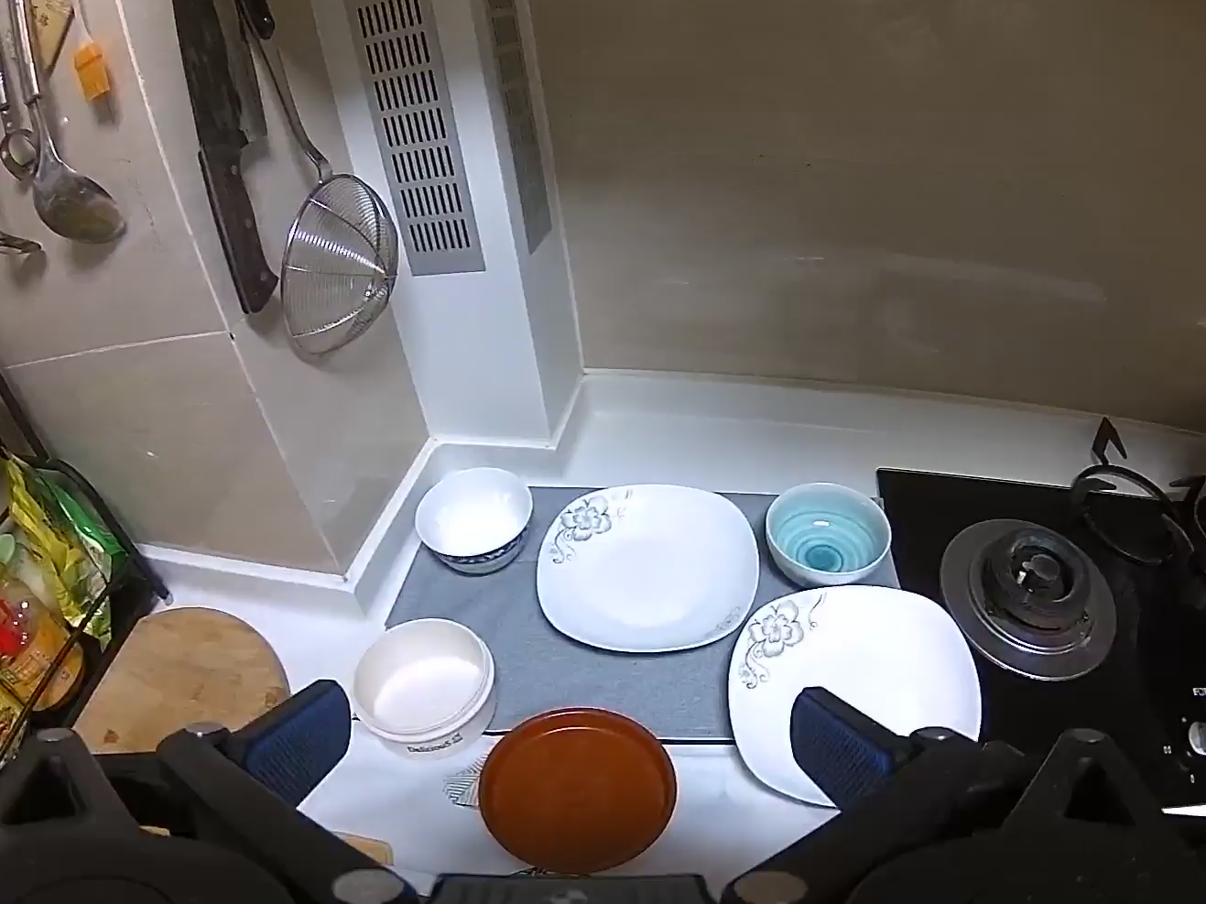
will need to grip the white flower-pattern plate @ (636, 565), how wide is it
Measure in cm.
Maybe 20.7 centimeters.

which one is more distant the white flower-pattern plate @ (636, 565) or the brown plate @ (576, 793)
My answer is the white flower-pattern plate.

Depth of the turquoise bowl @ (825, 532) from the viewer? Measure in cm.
The depth is 66.3 centimeters.

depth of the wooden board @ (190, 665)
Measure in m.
The camera is 0.639 meters from the wooden board @ (190, 665).

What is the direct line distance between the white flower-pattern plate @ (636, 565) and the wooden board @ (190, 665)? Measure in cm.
About 47.6 centimeters.

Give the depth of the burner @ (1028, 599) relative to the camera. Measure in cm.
Approximately 53.7 centimeters.

